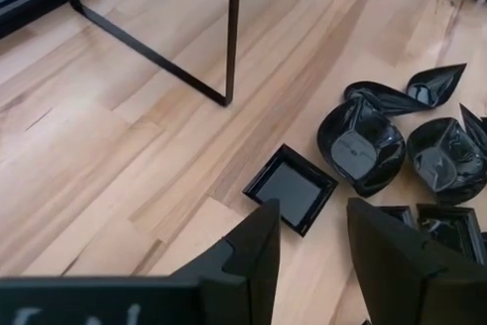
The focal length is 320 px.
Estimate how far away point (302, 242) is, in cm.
27.0
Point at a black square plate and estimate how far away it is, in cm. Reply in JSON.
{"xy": [450, 222], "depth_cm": 30.0}
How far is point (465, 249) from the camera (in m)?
0.292
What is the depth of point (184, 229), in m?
0.255
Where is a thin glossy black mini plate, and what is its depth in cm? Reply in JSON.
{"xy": [290, 180], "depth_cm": 28.7}
